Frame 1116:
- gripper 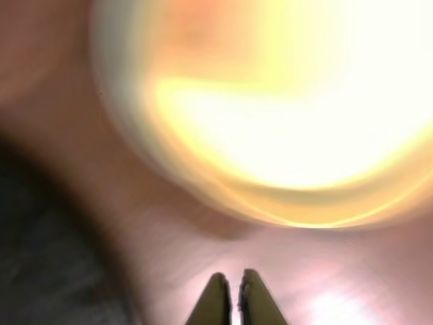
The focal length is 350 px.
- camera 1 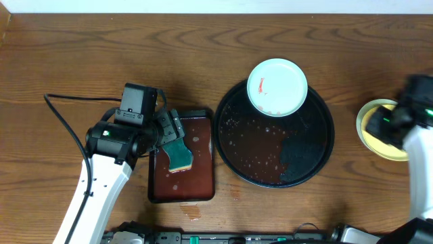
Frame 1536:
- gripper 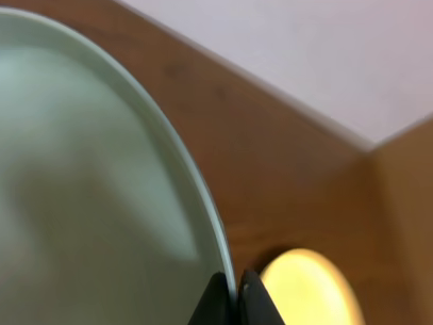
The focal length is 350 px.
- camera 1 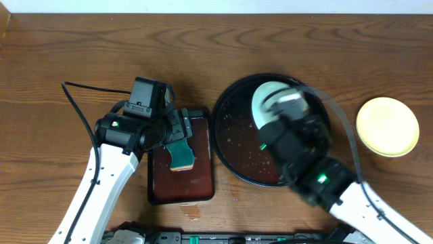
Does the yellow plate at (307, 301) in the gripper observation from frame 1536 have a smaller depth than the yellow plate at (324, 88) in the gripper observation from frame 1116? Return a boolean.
False
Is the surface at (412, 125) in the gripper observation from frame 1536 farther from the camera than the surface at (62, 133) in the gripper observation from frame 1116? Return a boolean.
True
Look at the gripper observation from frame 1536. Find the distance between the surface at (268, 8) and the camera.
Around 54.5 cm
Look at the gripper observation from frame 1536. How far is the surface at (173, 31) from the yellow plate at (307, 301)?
Around 46.3 cm
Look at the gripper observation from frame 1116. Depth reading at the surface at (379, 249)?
Around 22.2 cm
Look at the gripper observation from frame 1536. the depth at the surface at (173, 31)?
Around 57.5 cm
